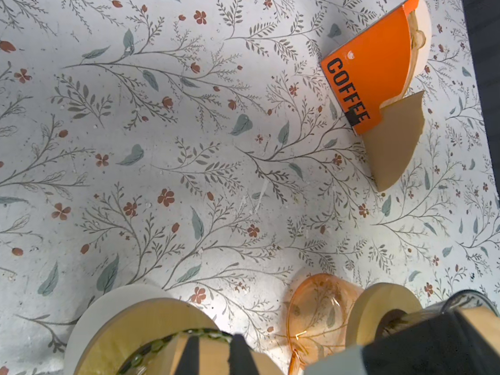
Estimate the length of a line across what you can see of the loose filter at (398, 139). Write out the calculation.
Real span ≈ 5.6 cm
Edge pixels: (378, 124), (414, 151)
Apparent span = √((414 - 378)² + (151 - 124)²) = 45 px
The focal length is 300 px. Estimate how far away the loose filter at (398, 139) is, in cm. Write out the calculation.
Distance from the camera = focal length · real span / apparent span = 300 · 5.6 / 45 = 37.3 cm
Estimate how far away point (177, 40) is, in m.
0.33
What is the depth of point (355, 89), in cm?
39.5
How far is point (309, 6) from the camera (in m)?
0.43
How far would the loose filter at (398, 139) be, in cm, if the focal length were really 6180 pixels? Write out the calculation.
Distance from the camera = focal length · real span / apparent span = 6180 · 5.6 / 45 = 769.1 cm
